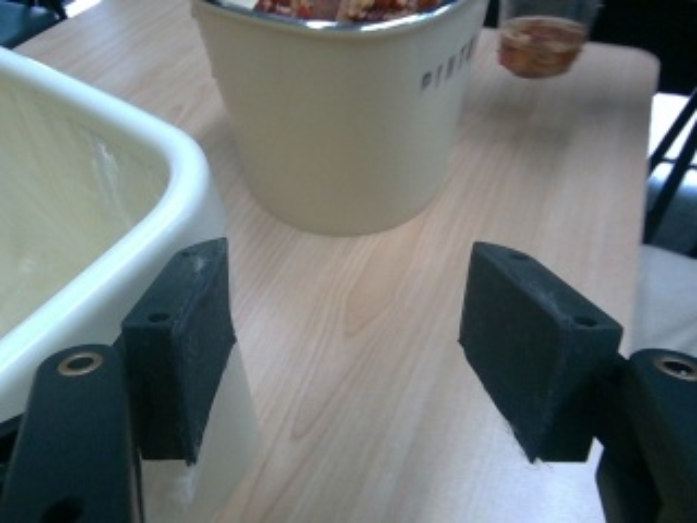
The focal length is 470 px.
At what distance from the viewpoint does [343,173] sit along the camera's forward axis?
0.256 metres

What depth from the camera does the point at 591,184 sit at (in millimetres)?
320

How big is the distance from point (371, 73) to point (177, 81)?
276 millimetres

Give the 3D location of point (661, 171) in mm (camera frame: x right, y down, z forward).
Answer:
(531, -155, 858)

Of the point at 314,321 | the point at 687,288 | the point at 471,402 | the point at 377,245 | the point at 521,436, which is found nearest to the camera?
the point at 521,436

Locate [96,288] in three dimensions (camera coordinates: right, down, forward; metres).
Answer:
(-0.048, 0.005, 0.086)

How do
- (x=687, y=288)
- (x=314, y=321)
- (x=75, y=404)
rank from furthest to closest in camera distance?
(x=687, y=288)
(x=314, y=321)
(x=75, y=404)

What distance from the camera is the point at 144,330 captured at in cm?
6.8

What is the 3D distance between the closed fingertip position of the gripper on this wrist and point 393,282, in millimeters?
158

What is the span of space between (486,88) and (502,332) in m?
0.353

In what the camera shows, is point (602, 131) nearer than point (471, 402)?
No

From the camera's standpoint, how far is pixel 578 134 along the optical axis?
1.163 feet

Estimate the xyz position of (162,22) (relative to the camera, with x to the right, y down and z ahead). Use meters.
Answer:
(-0.205, -0.263, 0.498)

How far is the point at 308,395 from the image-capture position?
0.225 meters

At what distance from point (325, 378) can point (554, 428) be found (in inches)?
6.32

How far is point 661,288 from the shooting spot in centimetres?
31.3

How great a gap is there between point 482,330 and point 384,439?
131 mm

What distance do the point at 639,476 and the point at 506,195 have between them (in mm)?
263

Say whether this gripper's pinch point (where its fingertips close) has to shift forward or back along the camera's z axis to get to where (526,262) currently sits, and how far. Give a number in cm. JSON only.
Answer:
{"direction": "back", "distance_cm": 1.8}

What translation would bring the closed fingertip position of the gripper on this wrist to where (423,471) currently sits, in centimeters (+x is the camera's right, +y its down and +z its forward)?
(3.2, 8.2, 9.0)

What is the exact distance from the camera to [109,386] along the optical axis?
0.199 feet

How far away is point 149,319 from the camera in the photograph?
0.230ft

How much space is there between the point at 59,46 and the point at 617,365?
1.908 ft

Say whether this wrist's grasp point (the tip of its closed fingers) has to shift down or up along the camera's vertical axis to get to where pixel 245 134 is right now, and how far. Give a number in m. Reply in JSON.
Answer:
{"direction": "up", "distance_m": 0.079}

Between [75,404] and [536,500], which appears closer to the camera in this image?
[75,404]

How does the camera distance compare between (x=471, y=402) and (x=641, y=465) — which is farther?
(x=471, y=402)

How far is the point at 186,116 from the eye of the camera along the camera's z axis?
1.241 ft
